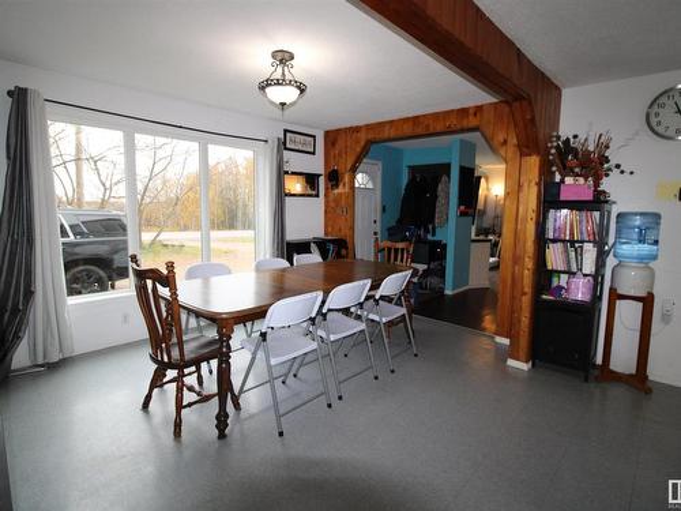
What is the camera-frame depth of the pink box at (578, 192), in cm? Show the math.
Edge pixels: (559, 192), (593, 192)
Actual span parallel to the image plane ≈ 27.4 cm
Span in the image = 593 − 559 = 34 px
Focal length ≈ 360 px
Depth = focal length × actual span ÷ span in the image = 360 × 27.4 ÷ 34 = 290.1 cm
